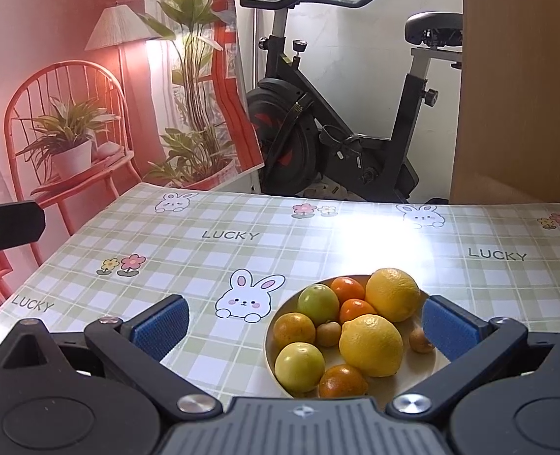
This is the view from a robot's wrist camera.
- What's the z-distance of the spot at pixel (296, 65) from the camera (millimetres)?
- around 1245 millimetres
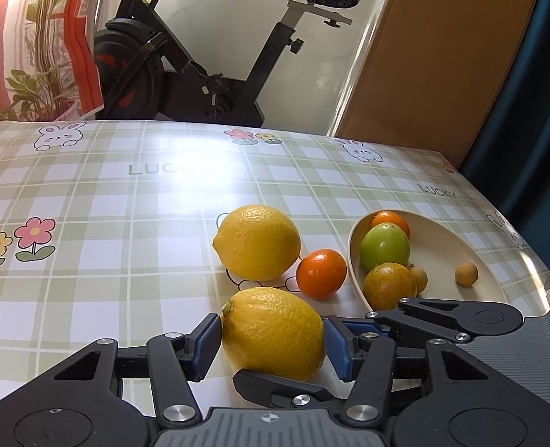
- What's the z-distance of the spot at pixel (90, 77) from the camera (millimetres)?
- around 878 millimetres
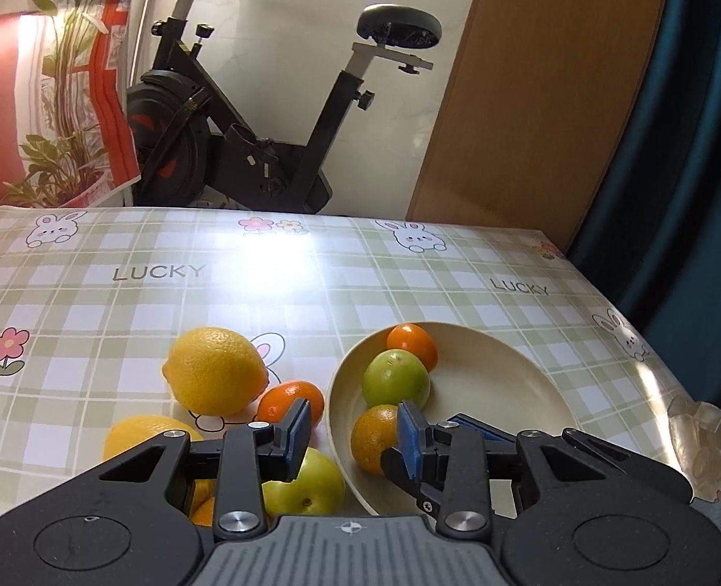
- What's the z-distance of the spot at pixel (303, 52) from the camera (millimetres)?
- around 1108 millimetres
